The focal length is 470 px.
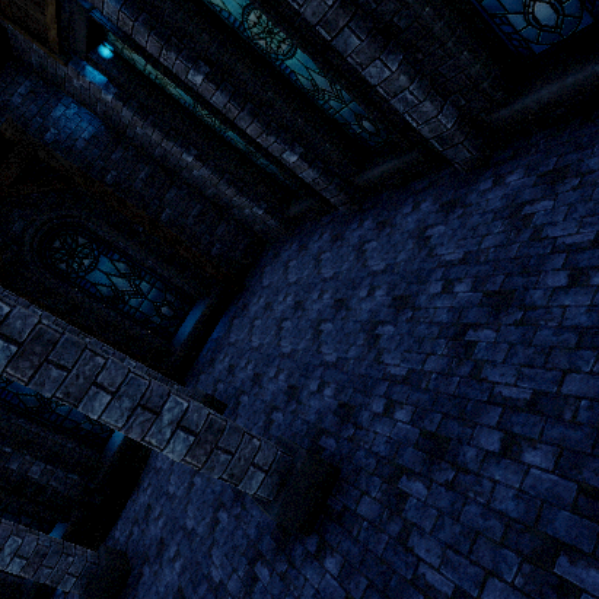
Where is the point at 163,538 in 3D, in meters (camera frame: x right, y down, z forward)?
(-2.15, 3.81, 7.42)

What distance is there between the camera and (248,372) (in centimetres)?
853

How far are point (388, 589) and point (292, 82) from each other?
670cm

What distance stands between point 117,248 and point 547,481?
10746mm

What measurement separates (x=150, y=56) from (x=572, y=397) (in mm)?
8141

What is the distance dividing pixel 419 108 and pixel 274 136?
9.78 feet

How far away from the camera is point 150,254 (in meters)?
11.3

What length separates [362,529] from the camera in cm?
413

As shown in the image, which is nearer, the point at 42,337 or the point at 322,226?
the point at 42,337

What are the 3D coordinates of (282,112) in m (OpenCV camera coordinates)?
(-0.28, -3.03, 7.61)

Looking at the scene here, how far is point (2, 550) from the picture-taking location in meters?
6.97

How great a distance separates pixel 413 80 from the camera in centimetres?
541

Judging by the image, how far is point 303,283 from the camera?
8.82 m

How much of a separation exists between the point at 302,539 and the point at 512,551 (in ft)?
7.65

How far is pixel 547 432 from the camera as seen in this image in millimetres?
3247

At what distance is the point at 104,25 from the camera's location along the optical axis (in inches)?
306

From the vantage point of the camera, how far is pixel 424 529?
3604mm

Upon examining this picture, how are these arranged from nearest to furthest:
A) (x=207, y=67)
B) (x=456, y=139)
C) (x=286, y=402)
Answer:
(x=456, y=139) < (x=286, y=402) < (x=207, y=67)

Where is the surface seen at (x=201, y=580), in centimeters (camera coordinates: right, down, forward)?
(-121, 351, 580)

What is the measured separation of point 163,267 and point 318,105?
5.90m

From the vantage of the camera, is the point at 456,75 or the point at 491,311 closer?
the point at 491,311

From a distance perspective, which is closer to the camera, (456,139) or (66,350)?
(66,350)

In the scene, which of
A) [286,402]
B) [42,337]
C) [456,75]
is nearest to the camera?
[42,337]
